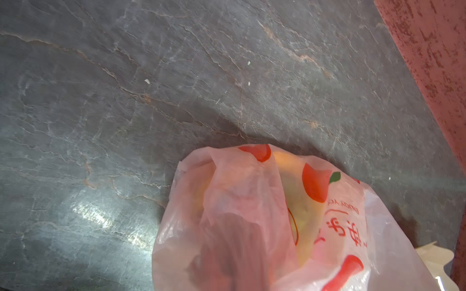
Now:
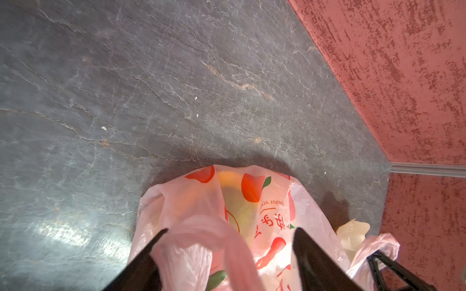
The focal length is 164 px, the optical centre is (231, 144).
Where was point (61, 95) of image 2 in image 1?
[106, 36]
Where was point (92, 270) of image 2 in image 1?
[119, 250]
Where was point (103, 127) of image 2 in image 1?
[147, 80]
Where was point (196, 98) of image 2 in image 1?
[249, 63]
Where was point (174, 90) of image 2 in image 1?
[226, 49]
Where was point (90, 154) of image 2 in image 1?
[129, 109]
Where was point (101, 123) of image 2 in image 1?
[145, 75]
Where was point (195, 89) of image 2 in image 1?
[248, 52]
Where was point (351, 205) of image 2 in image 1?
[419, 224]
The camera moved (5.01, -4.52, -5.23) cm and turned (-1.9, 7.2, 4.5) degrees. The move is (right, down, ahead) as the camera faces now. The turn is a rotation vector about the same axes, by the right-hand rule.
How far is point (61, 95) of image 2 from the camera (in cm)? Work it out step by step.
Match in image 1: (106, 36)
Lens distortion: small, but non-square pixels can throw off triangulation
Depth by eye ≈ 20.7 cm
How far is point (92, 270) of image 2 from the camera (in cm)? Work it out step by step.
Match in image 1: (119, 250)
Lens distortion: small, but non-square pixels can throw off triangulation
Depth by eye ≈ 21.7 cm
